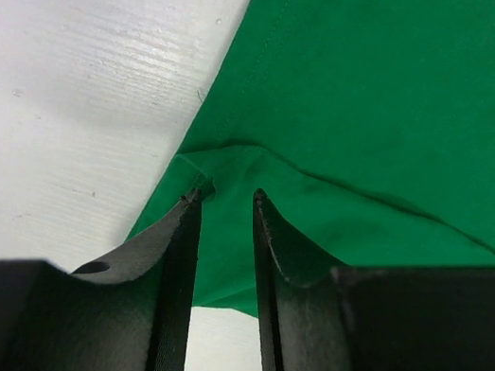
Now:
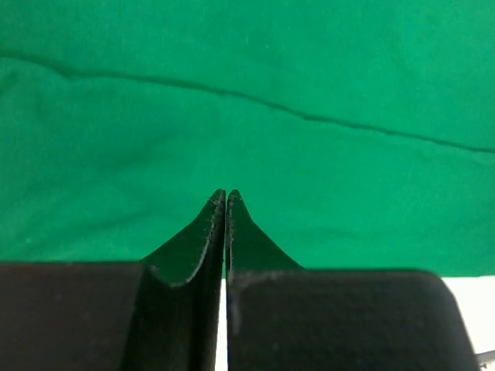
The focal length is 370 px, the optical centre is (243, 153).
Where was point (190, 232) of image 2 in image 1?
on the gripper
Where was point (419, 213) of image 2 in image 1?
out of view
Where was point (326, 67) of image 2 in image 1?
out of view
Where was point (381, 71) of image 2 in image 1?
out of view
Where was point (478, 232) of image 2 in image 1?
out of view
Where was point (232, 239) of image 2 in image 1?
on the gripper
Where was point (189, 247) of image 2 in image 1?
on the gripper
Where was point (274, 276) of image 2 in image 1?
on the gripper
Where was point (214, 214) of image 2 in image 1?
on the gripper
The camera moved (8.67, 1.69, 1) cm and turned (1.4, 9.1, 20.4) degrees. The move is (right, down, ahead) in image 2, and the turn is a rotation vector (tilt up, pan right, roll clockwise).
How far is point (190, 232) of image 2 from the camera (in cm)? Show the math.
Match in image 1: it moves with the camera, so can't triangulate
Estimated depth ≈ 10.1 cm
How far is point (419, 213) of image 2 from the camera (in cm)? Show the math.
Match in image 1: out of view, so can't triangulate
Estimated depth ≈ 26.6 cm
